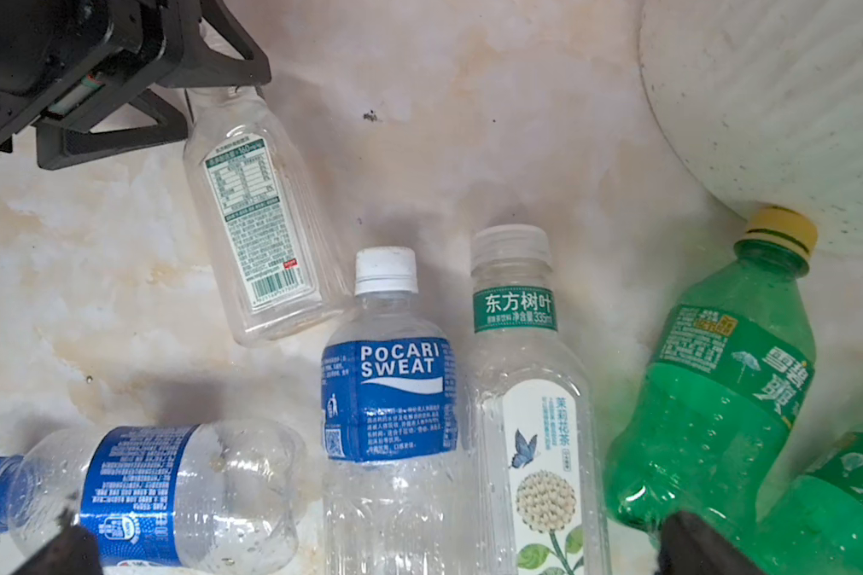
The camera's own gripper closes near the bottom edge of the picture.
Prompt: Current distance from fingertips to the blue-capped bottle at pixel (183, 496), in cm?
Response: approximately 17.8cm

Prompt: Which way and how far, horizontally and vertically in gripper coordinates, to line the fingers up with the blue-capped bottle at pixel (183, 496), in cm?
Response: left by 8.0cm and down by 11.8cm

